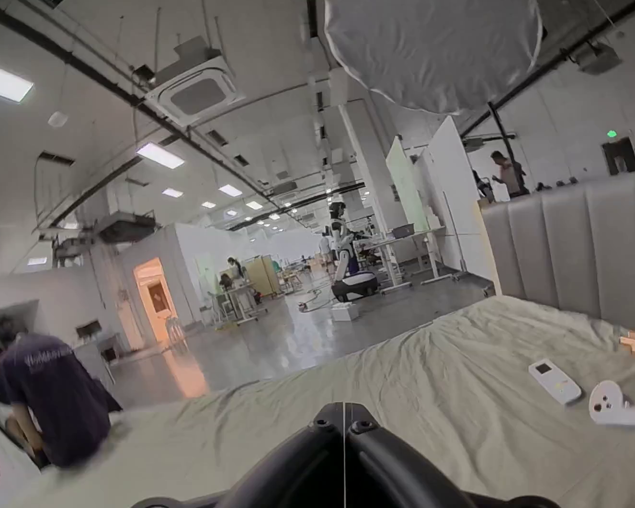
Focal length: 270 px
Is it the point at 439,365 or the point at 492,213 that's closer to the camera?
point at 439,365
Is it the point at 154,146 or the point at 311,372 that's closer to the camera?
point at 311,372
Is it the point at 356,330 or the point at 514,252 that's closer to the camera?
point at 514,252
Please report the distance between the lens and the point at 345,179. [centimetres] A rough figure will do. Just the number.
600
